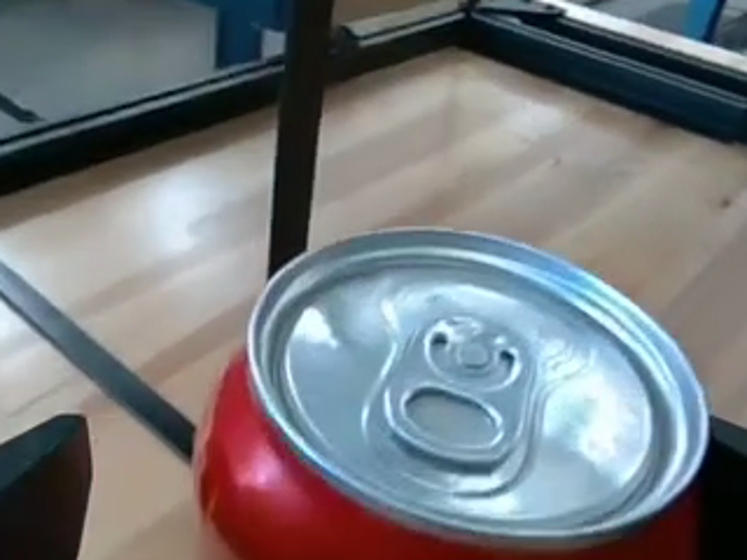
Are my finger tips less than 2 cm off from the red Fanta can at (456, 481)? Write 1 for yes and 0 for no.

0

